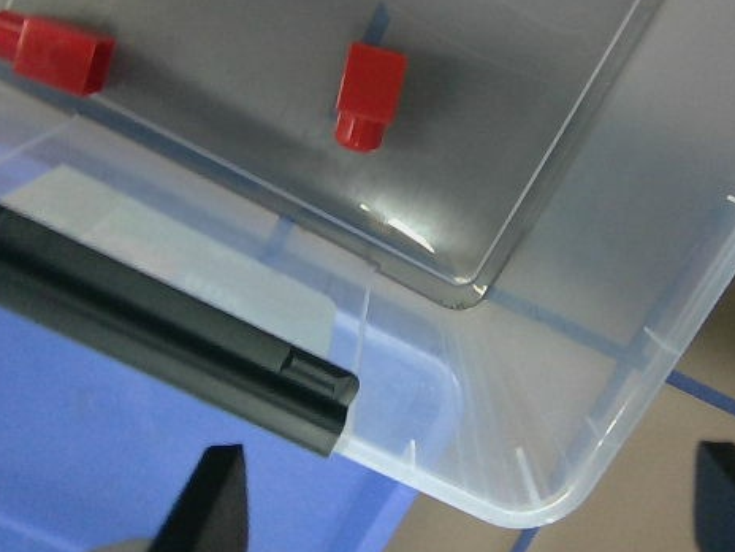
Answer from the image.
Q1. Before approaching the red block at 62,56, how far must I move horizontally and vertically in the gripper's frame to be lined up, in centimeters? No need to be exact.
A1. 20 centimeters left; 10 centimeters up

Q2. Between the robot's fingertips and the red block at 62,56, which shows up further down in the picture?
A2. the robot's fingertips

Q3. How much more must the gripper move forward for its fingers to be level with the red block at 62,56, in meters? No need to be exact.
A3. roughly 0.23 meters

